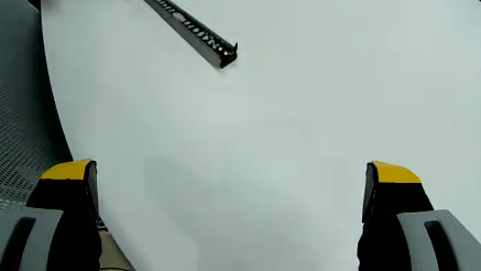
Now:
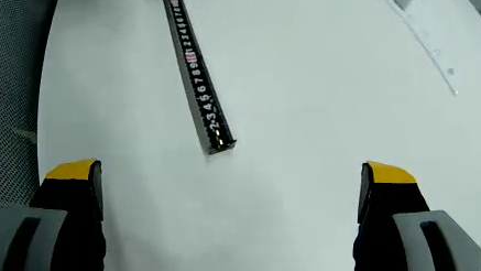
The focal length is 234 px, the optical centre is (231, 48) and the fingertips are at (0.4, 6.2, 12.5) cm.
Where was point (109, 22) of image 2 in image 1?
[95, 22]
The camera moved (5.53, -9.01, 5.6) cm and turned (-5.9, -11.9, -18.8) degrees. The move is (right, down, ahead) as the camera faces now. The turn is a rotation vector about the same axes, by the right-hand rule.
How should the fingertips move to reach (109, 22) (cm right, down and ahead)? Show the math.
Same point in image 1: (95, 22)
Lens distortion: noticeable, but triangulation still works here
Corrected for the turn = (95, 22) rotated by (5.9, 11.9, 18.8) degrees = (169, -32)
Parallax in x = 169 - 109 = 60 px
Pixels from centre = 169 - 231 = -62 px
Depth = (focal length · move right - pixels from centre · move ahead) / parallax = (234 · 5.53 - (-62) · 5.6) / 60 = (1294.02 - (-347.2)) / 60 = 1641.22 / 60 = 27.4 cm
Right of the camera ≈ -15.9 cm
Down from the camera ≈ -3.4 cm
From the fingertips = (right, down, depth) - fingertips = (-15.9, -3.4, 27.4) - (0.4, 6.2, 12.5) = (-16.3, -9.6, 14.9) cm
Between the fingers? no
